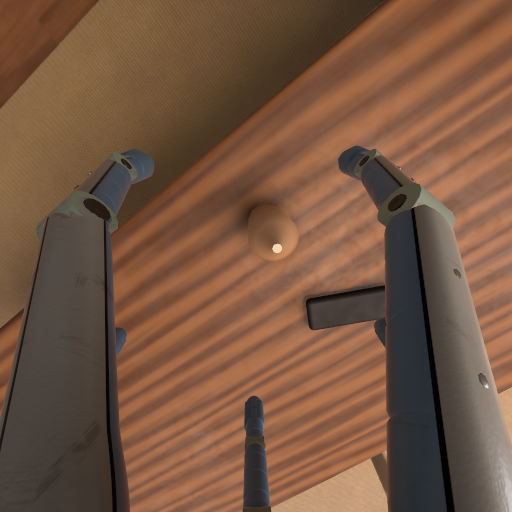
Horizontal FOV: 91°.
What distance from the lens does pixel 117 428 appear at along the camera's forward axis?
0.040 m

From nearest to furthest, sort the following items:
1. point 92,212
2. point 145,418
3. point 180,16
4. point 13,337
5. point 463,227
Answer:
point 92,212 < point 463,227 < point 13,337 < point 145,418 < point 180,16

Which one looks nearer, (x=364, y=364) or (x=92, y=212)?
(x=92, y=212)

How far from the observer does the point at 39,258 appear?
0.054 metres

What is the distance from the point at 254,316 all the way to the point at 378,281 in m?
0.218

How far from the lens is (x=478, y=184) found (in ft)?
1.234

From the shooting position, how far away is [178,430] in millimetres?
522

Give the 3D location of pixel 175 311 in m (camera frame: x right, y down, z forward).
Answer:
(-0.137, 0.095, 0.430)

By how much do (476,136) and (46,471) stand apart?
50.4 centimetres

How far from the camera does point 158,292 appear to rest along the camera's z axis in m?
0.417

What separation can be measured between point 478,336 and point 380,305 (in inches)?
16.35

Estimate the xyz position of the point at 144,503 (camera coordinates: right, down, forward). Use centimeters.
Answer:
(-26.3, 58.5, 59.6)

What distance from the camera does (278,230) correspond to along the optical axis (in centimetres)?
27.4

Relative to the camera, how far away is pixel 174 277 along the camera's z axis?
40.9 cm

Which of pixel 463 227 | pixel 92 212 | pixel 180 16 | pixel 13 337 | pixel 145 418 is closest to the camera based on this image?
pixel 92 212

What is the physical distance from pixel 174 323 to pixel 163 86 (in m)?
0.639

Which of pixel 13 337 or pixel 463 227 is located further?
pixel 13 337

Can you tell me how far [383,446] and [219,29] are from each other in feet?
3.531

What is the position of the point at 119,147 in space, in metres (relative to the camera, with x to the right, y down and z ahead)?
(-0.396, -0.315, 0.732)

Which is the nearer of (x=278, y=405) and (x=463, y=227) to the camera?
(x=463, y=227)

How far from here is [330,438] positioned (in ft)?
1.785

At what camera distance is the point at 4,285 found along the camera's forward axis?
33.89 inches

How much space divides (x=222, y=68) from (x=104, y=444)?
0.835m
